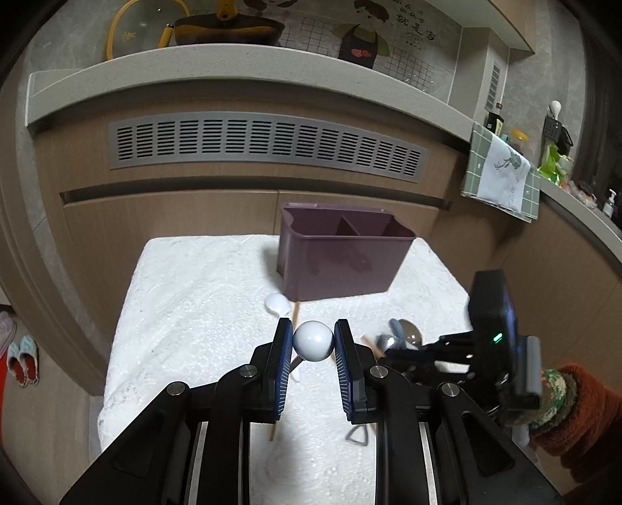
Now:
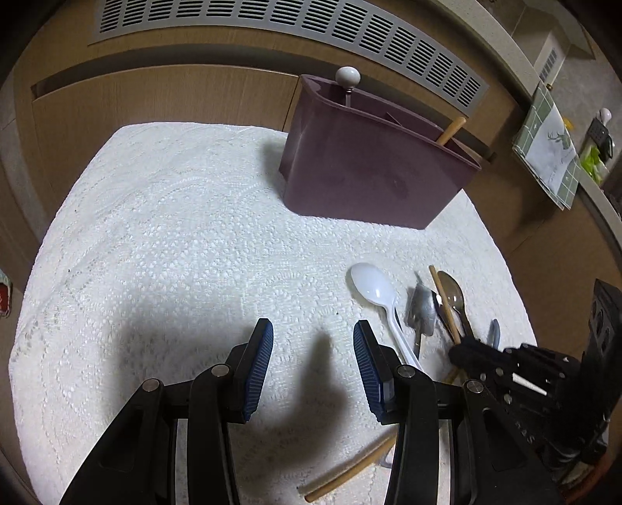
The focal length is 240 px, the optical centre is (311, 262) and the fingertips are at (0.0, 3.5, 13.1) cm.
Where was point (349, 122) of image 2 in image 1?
[314, 242]
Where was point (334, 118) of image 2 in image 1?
[304, 241]
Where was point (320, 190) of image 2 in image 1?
[304, 285]
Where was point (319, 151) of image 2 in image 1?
[299, 260]
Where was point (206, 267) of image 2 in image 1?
[243, 343]
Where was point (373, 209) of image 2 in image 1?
[346, 285]
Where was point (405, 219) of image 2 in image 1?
[370, 287]
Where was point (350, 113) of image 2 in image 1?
[313, 239]
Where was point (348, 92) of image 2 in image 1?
[312, 212]
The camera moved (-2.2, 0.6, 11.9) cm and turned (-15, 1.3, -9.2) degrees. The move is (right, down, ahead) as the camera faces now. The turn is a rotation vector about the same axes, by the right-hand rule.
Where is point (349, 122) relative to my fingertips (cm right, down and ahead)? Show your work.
In image 1: (314, 242)
Lens distortion: too large to triangulate
Depth by eye ≈ 13.9 cm
Right of the camera ≈ 2.5 cm
Down from the camera ≈ -9.4 cm
From the fingertips = (right, down, depth) − fingertips = (2.5, -9.4, 13.9) − (0.0, 3.5, 13.1) = (2.5, -12.9, 0.8) cm
If I closed now, would that point be between the fingertips? no
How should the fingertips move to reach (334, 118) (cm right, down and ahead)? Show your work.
In image 1: (304, 241)
Lens distortion: too large to triangulate
Depth by eye ≈ 13.6 cm
Right of the camera ≈ 1.5 cm
Down from the camera ≈ -9.5 cm
From the fingertips = (right, down, depth) − fingertips = (1.5, -9.5, 13.6) − (0.0, 3.5, 13.1) = (1.5, -13.0, 0.5) cm
If I closed now, would that point be between the fingertips? no
